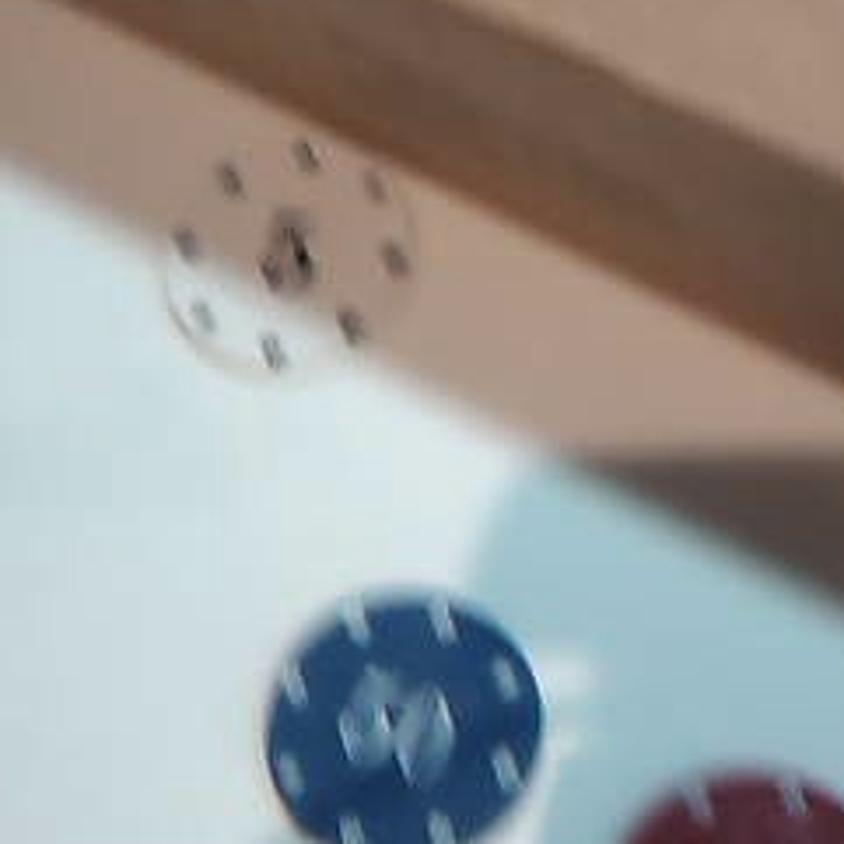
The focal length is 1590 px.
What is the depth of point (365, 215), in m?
0.243
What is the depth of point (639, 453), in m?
0.228
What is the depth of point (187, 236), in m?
0.246
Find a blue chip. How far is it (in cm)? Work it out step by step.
Location: (404, 716)
Opposite edges: (267, 730), (541, 730)
Apparent span = 541 - 267 = 274 px
True span ≈ 3.8 cm
Distance = focal length × true span / apparent span = 1590 × 3.8 / 274 = 22.1 cm
